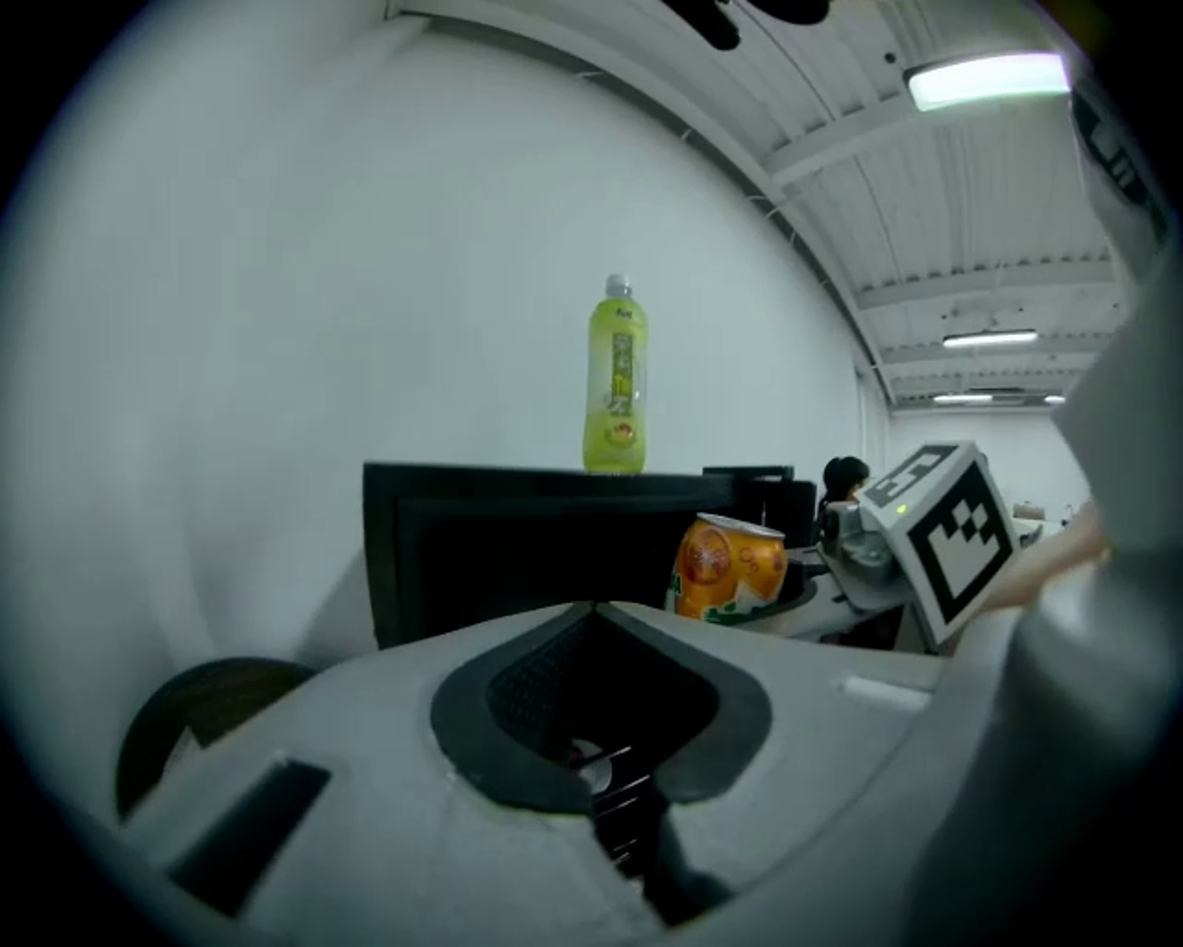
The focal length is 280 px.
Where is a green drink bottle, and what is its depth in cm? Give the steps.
Pixel: (618, 381)
Opposite edges: (587, 373), (643, 374)
Size in the image = sqrt((643 - 587)^2 + (374 - 373)^2) = 56 px
Physical size: about 5.4 cm
Depth = focal length * physical size / size in the image = 280 * 5.4 / 56 = 27.0 cm
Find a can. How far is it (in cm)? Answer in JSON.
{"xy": [732, 568], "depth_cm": 12.5}
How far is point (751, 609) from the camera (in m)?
0.121
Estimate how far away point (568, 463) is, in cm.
63.8
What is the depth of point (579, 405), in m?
0.649
